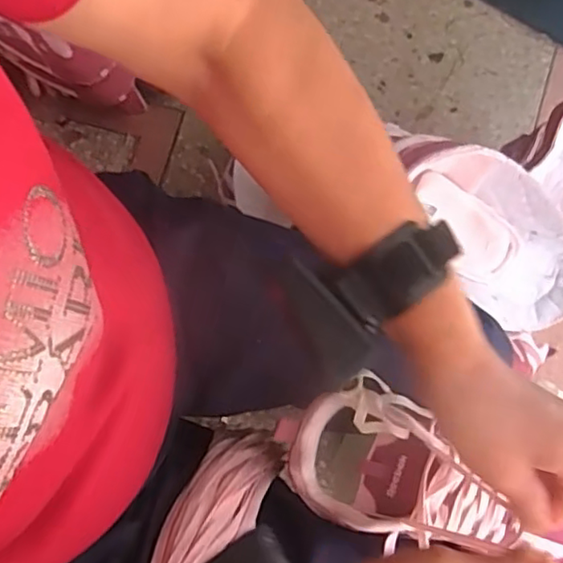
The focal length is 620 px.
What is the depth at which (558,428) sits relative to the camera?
294 millimetres

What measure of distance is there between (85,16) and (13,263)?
0.100 meters

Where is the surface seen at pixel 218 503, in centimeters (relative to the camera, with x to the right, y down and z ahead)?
(-4.6, 16.3, 44.8)

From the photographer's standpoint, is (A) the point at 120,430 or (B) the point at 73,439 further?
(A) the point at 120,430

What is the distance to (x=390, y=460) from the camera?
46.8 cm

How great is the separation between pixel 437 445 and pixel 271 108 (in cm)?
26.4

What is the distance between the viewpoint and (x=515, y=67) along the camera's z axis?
1.006m

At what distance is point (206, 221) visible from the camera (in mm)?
527

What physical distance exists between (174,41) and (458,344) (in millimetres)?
187

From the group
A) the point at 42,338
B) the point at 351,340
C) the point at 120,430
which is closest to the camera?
the point at 42,338

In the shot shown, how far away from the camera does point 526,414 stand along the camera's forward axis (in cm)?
28.9

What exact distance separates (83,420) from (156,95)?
80.4 centimetres

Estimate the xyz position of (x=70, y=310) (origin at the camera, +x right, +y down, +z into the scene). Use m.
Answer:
(-0.089, 0.014, 0.277)

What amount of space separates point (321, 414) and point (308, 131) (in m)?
0.246

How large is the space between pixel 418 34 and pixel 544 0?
193 millimetres

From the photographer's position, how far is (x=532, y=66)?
100.6 cm

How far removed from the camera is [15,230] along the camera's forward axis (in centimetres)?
23.6

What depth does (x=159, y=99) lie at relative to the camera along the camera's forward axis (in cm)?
105.8

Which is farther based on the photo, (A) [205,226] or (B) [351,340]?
(A) [205,226]

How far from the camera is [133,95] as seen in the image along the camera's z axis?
947 mm

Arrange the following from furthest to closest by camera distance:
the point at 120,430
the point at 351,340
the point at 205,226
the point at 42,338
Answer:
the point at 205,226 → the point at 120,430 → the point at 351,340 → the point at 42,338

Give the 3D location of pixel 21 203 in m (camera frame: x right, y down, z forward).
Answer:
(-0.092, -0.027, 0.238)
